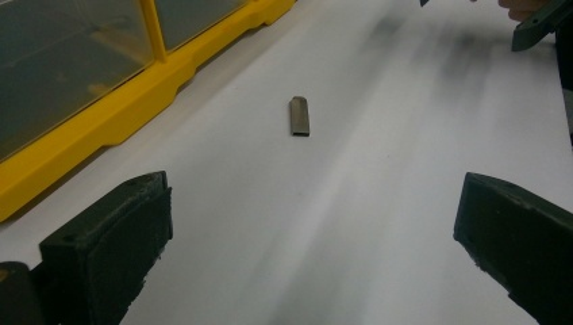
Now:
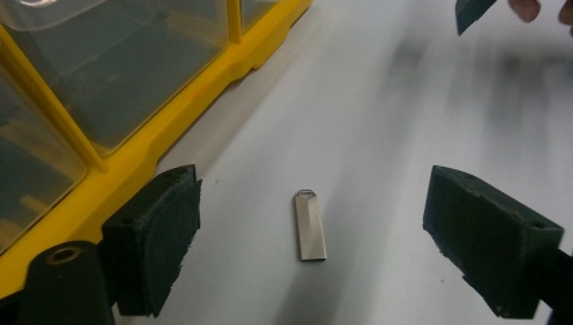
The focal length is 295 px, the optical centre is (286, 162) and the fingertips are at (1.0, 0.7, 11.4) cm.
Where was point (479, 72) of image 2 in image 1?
[440, 44]
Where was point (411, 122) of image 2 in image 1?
[381, 71]
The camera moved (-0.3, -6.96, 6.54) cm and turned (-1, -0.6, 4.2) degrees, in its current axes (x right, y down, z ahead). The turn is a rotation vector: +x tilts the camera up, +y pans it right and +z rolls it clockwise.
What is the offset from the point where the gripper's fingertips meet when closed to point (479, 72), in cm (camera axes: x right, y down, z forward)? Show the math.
In image 1: (440, 44)
Lens distortion: small
Without the rotation = (440, 44) rotated by (1, 0.6, -4.2) degrees = (436, 26)
Shift in y = 26 − 72 = -46 px
Pixels from centre = 26 − 162 = -136 px
Depth = (focal length × move down − pixels from centre × move ahead) / shift = (295 × (-6.96) − (-136) × 6.54) / (-46) = (-2053.2 − (-889.44)) / (-46) = -1163.76 / (-46) = 25.3 cm
Right of the camera ≈ 16.8 cm
Down from the camera ≈ -7.8 cm
Offset = (right, down, depth) − fingertips = (16.8, -7.8, 25.3) − (1.0, 0.7, 11.4) = (15.8, -8.5, 13.9) cm
Would closing now pinch that exact spot? no
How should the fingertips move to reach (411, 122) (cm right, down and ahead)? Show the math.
In image 1: (381, 71)
Lens distortion: small
Without the rotation = (381, 71) rotated by (1, 0.6, -4.2) degrees = (378, 58)
Shift in y = 58 − 122 = -64 px
Pixels from centre = 58 − 162 = -104 px
Depth = (focal length × move down − pixels from centre × move ahead) / shift = (295 × (-6.96) − (-104) × 6.54) / (-64) = (-2053.2 − (-680.16)) / (-64) = -1373.04 / (-64) = 21.5 cm
Right of the camera = (x − centre x) × depth / focal length = (411 − 286) × 21.5 / 295 = 9.1 cm
Down from the camera = (y − centre y) × depth / focal length = (122 − 162) × 21.5 / 295 = -2.9 cm
Offset = (right, down, depth) − fingertips = (9.1, -2.9, 21.5) − (1.0, 0.7, 11.4) = (8.1, -3.6, 10.1) cm
Would closing now pinch that exact spot? no
